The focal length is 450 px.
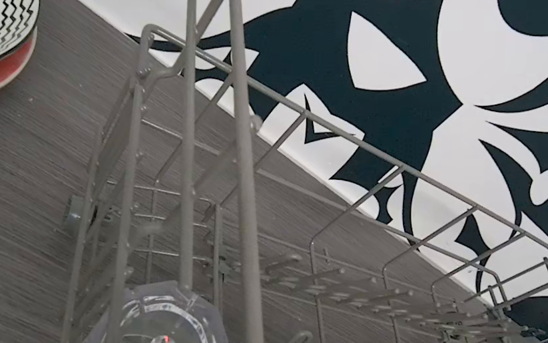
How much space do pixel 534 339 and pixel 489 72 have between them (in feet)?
1.623

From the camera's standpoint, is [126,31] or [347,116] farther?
[347,116]

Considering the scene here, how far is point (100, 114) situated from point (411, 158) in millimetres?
401

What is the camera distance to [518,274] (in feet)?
2.358

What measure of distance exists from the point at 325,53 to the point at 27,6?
31.3cm

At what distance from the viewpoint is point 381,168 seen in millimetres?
637

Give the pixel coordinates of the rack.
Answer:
[238, 138]

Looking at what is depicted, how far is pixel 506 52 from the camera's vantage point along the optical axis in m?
0.538

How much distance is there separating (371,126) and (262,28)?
0.182 meters

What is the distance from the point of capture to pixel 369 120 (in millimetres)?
597

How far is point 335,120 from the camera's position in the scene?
600mm

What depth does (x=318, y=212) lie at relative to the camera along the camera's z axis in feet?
1.875

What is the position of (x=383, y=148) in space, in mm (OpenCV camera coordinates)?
(147, -25, 619)

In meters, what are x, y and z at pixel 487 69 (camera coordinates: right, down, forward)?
(0.246, -0.105, 0.550)

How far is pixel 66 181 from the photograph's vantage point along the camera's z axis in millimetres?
368

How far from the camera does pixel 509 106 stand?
22.50 inches
